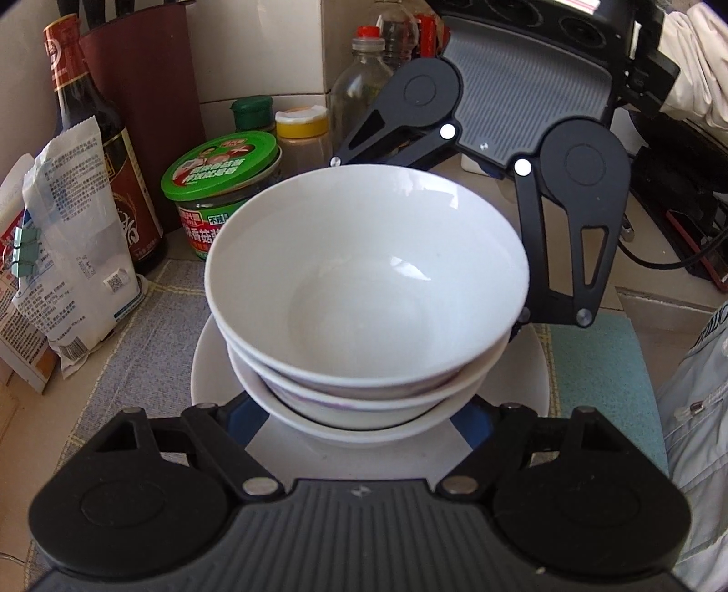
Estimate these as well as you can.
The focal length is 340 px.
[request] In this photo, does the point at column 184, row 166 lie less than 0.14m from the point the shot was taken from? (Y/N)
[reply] N
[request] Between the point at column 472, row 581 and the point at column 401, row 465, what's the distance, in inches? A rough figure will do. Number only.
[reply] 5
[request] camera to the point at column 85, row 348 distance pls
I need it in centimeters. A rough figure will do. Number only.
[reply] 20
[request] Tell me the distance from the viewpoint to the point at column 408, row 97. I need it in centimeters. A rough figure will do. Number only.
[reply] 14
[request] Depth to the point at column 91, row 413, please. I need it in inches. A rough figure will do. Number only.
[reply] 7
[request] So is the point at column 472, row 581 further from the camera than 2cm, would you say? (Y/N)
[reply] Y
